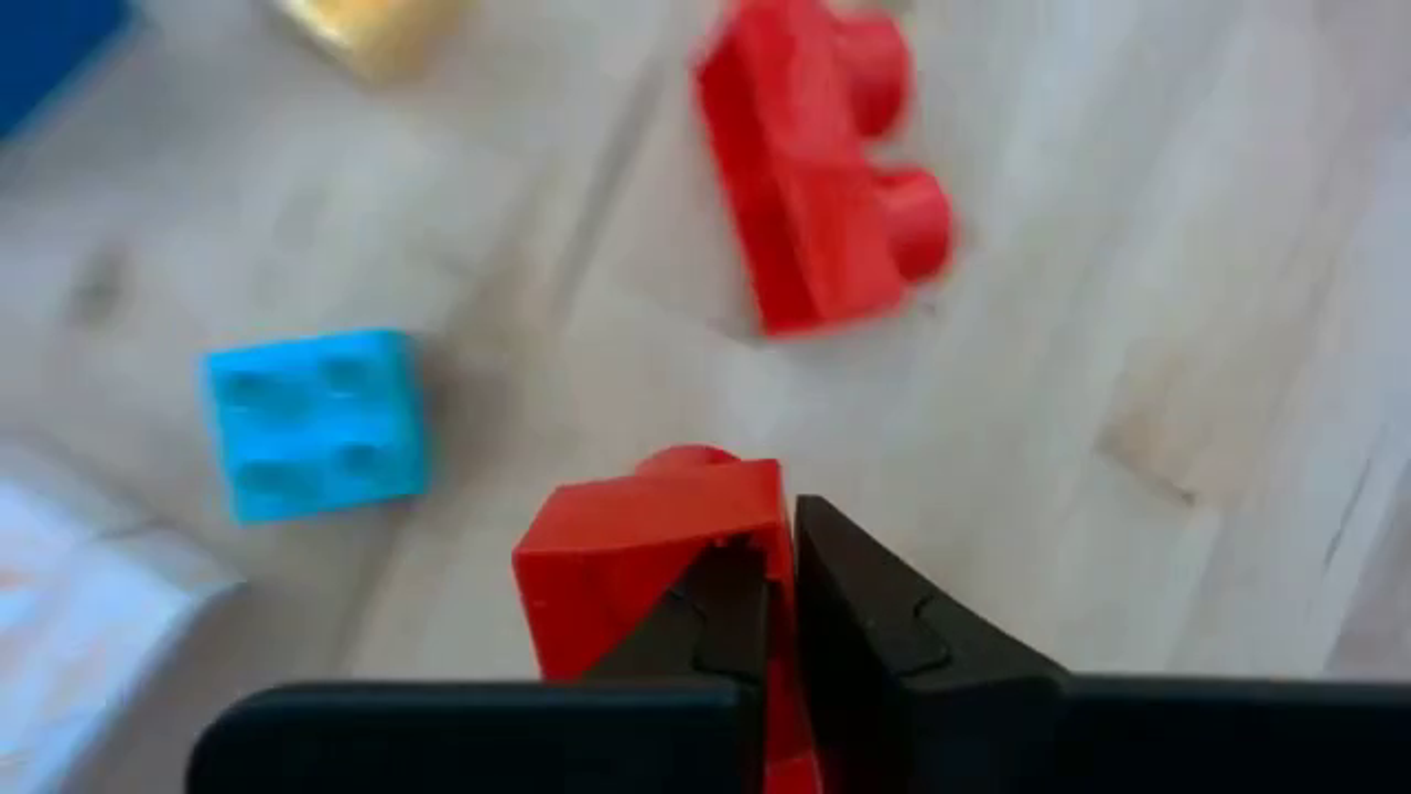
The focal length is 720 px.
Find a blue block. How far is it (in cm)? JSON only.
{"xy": [316, 398], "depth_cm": 12.9}
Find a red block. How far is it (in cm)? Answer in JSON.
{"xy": [805, 69], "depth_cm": 13.0}
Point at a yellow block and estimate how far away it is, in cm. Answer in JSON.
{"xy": [380, 34], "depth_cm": 13.2}
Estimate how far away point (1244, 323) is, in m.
0.183
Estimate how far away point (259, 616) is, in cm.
14.7
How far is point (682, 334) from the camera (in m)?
0.160
